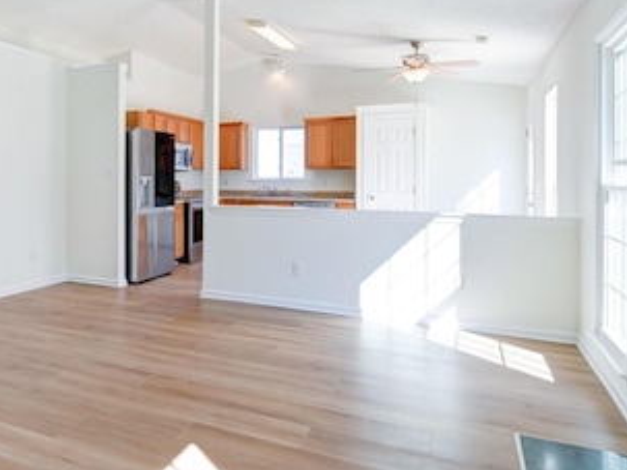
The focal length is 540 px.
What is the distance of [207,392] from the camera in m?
3.14

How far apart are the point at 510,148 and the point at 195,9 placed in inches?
192

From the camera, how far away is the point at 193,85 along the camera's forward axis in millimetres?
8545

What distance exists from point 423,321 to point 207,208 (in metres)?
2.15

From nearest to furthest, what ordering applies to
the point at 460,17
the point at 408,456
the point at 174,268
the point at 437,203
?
the point at 408,456
the point at 460,17
the point at 174,268
the point at 437,203

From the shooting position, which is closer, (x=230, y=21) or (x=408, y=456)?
(x=408, y=456)

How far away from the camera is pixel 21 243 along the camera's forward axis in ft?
17.1

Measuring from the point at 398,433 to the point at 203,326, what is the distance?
2032 mm

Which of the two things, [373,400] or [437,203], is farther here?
[437,203]

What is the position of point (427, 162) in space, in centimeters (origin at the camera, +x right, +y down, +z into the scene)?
(150, -109, 836)

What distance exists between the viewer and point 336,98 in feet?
28.0

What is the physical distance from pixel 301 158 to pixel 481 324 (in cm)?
476

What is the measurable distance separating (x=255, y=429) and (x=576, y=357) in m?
2.52

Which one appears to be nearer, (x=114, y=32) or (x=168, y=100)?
(x=114, y=32)

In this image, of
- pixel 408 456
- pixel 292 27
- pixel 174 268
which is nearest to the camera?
pixel 408 456

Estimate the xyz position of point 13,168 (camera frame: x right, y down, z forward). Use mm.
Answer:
(-3081, -667, 5009)

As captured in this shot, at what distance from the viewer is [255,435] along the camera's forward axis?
2.70m

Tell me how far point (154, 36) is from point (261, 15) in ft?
6.14

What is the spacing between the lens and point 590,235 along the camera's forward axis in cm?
425

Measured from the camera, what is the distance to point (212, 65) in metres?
5.12

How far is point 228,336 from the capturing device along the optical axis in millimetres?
4225

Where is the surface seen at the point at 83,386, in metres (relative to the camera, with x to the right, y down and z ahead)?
(-1.35, 0.88, 3.06)

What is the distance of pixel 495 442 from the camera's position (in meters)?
2.91
